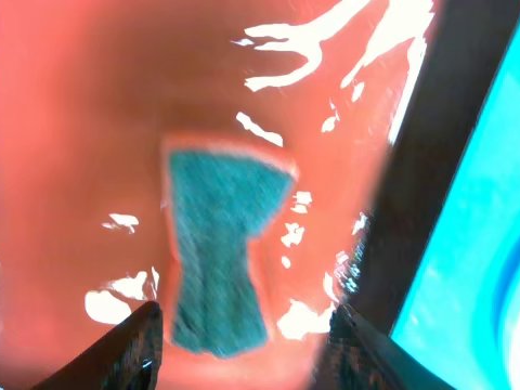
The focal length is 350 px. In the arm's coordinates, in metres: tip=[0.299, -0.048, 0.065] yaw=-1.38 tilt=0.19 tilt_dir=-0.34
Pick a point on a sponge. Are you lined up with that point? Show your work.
Sponge: at (229, 187)
Where the gripper would land: (235, 251)
Error right in the image ≈ -0.002 m
Error up in the image ≈ 0.025 m
Image right, in the arm's axes = (cos(yaw), sin(yaw)) = (cos(-1.38), sin(-1.38)) = (0.190, -0.982)
Image up, in the arm's axes = (-sin(yaw), cos(yaw)) = (0.982, 0.190)
Move = error right · image right + error up · image up = -0.002 · (0.190, -0.982) + 0.025 · (0.982, 0.190) = (0.024, 0.007) m
Goal = tip + move = (0.299, -0.048) + (0.024, 0.007) = (0.323, -0.041) m
Distance to move = √(0.024² + 0.007²) = 0.025 m
Lined up (within 0.02 m)? 0.025 ≥ 0.02, so no
